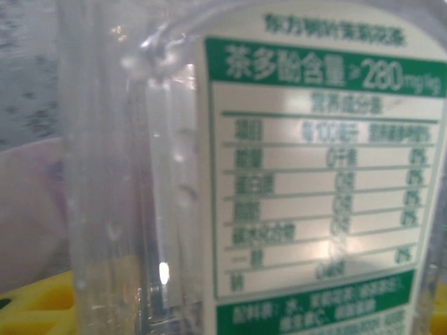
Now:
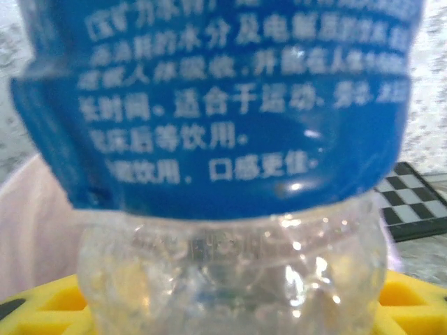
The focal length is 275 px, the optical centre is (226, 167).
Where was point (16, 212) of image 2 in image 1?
out of view
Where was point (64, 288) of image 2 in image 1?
on the gripper
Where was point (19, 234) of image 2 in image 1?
out of view
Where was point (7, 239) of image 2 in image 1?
out of view
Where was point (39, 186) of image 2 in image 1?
out of view
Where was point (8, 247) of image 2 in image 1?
out of view
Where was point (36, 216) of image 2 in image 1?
out of view
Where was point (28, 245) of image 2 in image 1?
out of view
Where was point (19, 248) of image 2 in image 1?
out of view
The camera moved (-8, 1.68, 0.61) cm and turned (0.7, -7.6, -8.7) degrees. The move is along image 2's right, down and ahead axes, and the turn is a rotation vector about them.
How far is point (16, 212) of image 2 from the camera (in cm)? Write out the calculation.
In image 1: out of view, so can't triangulate
Estimated depth ≈ 18.8 cm
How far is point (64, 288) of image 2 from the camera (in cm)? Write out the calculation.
In image 1: it moves with the camera, so can't triangulate
Estimated depth ≈ 6.8 cm
